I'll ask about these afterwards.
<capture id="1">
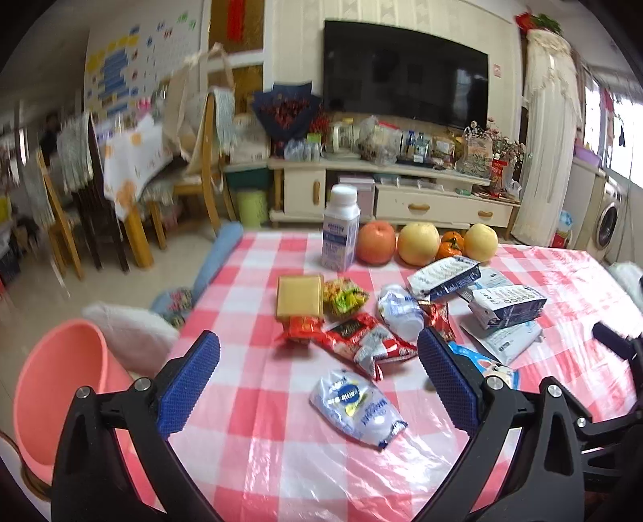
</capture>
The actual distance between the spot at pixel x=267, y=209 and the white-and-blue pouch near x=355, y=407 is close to 1510 millimetres.
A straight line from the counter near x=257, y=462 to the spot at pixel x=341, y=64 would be 1803 millimetres long.
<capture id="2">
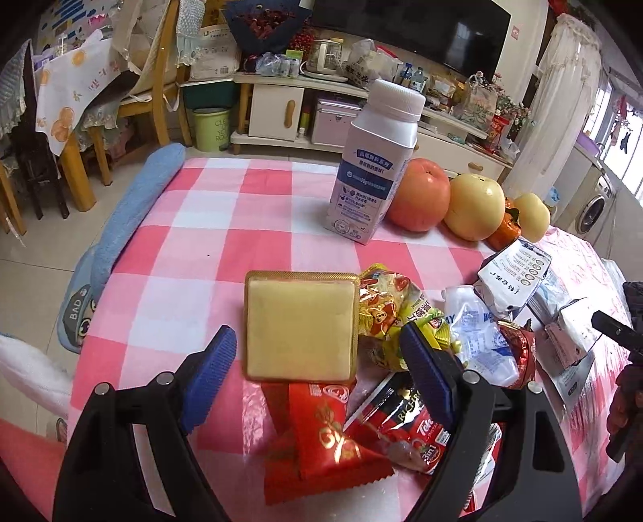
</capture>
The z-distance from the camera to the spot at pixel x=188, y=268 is 169 millimetres.
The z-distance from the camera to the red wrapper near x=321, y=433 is 83 millimetres.
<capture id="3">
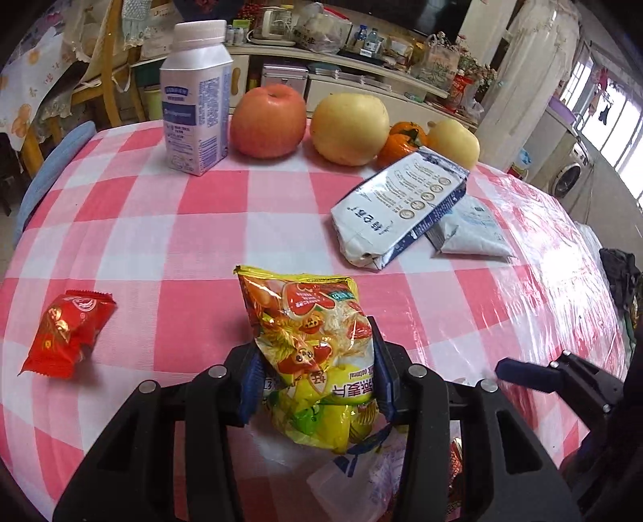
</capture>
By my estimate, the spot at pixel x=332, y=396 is 78 millimetres from the camera.
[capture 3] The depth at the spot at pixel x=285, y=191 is 200 millimetres.
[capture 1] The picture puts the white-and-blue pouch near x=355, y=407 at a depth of 199 millimetres.
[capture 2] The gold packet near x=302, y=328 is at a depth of 120 millimetres.
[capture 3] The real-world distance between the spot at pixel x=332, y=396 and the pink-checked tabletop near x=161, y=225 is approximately 160 millimetres.
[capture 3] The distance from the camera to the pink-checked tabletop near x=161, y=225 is 154 millimetres.
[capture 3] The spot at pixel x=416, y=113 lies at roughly 1176 millimetres from the camera.
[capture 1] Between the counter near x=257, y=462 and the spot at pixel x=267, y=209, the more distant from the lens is the spot at pixel x=267, y=209.
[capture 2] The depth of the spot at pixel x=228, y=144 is 1208 millimetres.
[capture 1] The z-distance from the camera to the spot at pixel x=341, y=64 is 1209 millimetres.
